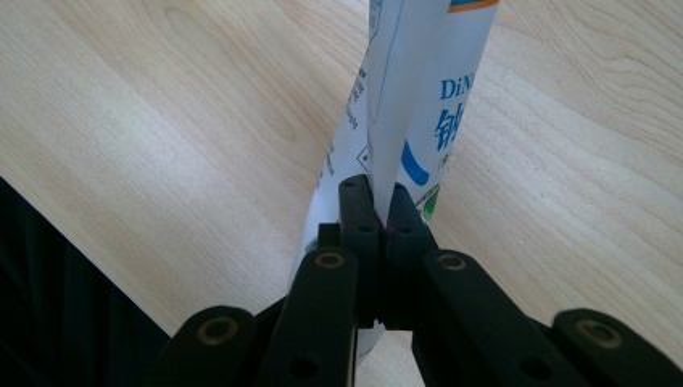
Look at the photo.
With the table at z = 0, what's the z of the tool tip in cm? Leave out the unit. 8
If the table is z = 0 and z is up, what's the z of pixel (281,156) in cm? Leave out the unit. 0
